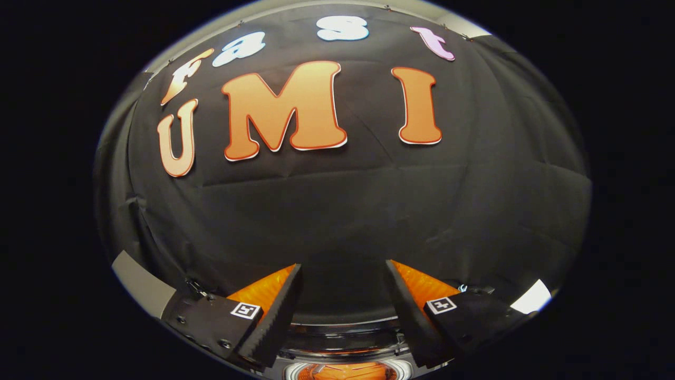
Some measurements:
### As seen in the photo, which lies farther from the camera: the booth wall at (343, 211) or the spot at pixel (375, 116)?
the booth wall at (343, 211)

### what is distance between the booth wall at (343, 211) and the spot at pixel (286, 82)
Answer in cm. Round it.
49 centimetres

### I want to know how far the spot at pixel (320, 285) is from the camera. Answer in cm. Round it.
62 centimetres

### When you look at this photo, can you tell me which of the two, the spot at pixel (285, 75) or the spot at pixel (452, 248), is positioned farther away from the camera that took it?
the spot at pixel (452, 248)

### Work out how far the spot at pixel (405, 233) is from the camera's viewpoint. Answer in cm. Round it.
58 centimetres

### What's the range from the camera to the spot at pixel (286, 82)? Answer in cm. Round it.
38 centimetres

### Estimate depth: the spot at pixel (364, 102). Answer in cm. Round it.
42 centimetres

